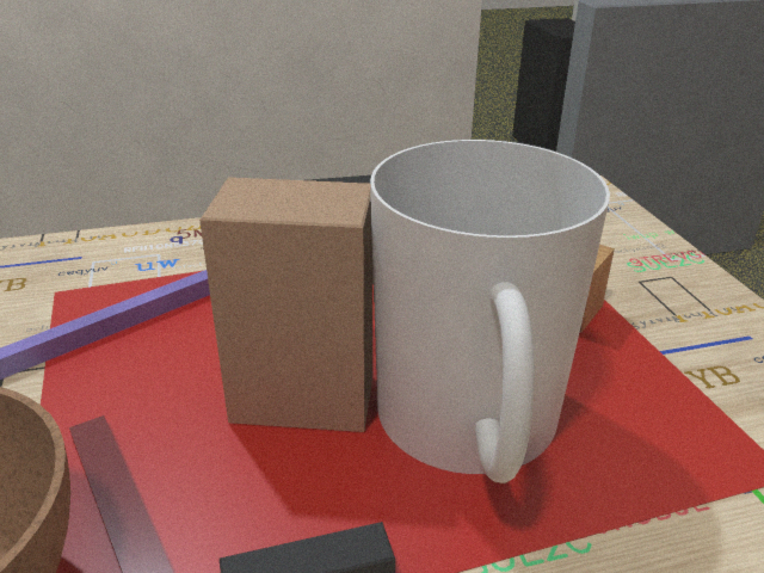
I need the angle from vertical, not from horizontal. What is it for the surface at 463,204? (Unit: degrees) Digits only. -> 2
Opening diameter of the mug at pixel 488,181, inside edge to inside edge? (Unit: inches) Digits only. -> 3.5
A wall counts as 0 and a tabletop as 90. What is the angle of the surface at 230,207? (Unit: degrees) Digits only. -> 90
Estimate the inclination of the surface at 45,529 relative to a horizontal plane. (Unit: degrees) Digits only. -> 88
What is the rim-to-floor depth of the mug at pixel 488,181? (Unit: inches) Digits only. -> 4.4
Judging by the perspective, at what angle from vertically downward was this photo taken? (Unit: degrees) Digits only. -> 58
